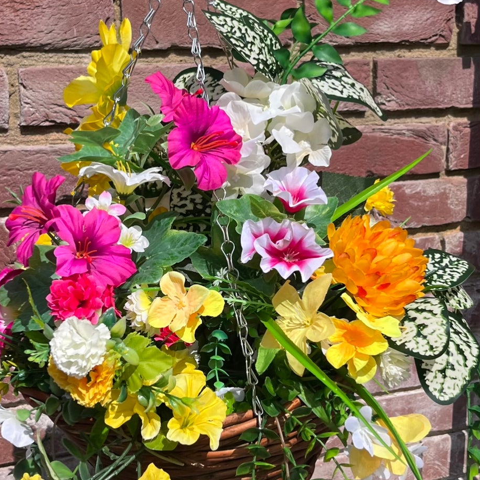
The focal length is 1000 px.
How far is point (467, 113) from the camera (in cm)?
147.9
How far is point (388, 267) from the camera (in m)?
0.825
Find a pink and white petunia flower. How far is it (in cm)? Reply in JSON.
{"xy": [283, 248], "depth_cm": 82.7}
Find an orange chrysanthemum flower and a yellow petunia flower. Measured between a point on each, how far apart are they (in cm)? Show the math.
Orange chrysanthemum flower: pixel (376, 265), depth ≈ 82.7 cm
Yellow petunia flower: pixel (301, 319), depth ≈ 83.7 cm
Offset in the image plane ≈ 7.5 cm
Depth offset = 83.7 - 82.7 = 1.0 cm
Distance = sqrt(offset in the image plane^2 + depth offset^2) = sqrt(7.5^2 + 1.0^2) = 7.6 cm
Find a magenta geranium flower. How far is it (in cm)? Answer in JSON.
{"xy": [32, 215], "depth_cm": 88.5}
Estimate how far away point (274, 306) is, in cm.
84.5
